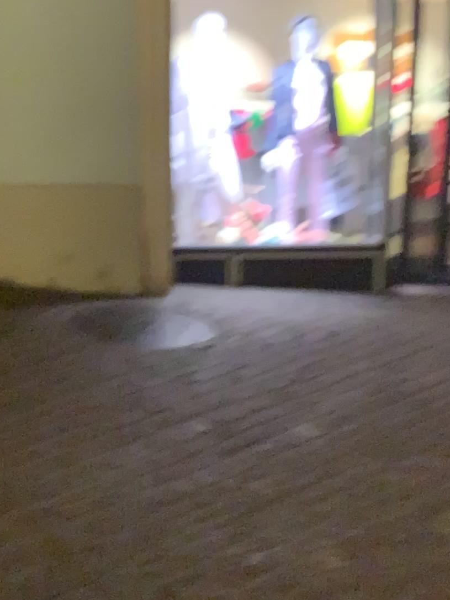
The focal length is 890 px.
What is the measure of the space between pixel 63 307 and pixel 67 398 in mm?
1342

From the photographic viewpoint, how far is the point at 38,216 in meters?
4.89

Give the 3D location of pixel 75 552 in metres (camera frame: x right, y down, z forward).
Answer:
(-0.40, 0.68, 2.39)

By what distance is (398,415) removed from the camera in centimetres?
350

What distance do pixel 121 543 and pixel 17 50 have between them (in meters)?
3.17

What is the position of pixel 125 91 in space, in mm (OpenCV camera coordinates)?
(-549, -1148, 4873)

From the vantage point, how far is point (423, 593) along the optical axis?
233cm

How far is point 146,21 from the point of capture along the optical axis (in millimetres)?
4784

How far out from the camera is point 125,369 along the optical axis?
12.5ft

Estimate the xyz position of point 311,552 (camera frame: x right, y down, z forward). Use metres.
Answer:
(0.24, 0.70, 2.49)

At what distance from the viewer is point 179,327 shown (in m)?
4.50

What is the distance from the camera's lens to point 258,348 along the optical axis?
422cm

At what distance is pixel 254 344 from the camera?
169 inches

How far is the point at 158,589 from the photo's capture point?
2257 millimetres
